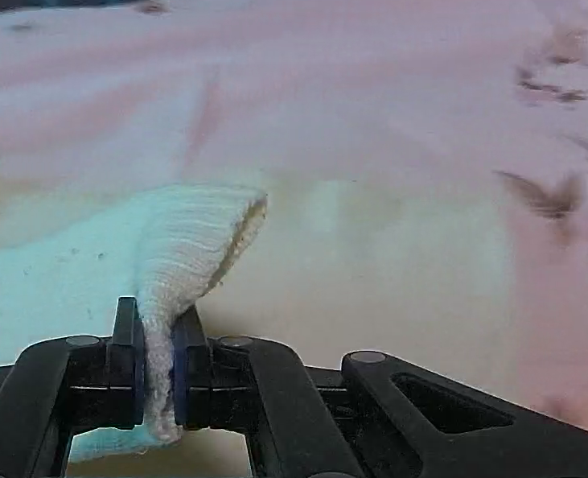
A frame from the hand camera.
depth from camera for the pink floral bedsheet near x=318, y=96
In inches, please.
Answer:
approx. 13.9in
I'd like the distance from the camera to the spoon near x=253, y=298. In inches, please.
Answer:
not in frame
